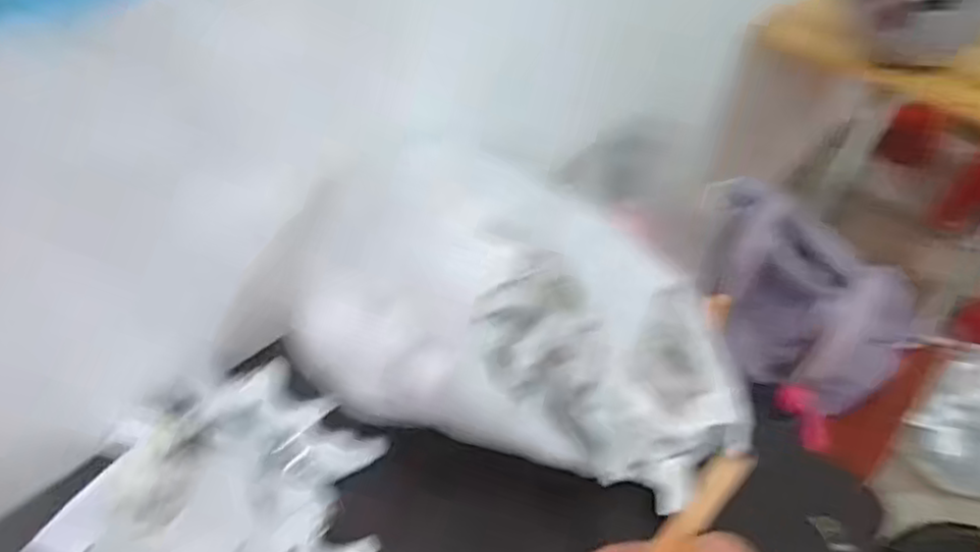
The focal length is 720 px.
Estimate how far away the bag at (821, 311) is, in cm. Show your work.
Endpoints: (709, 242), (897, 369)
Actual span ≈ 29.6 cm
Span in the image = √((897 − 709)² + (369 − 242)²) = 227 px
Depth = focal length × actual span ÷ span in the image = 720 × 29.6 ÷ 227 = 93.9 cm
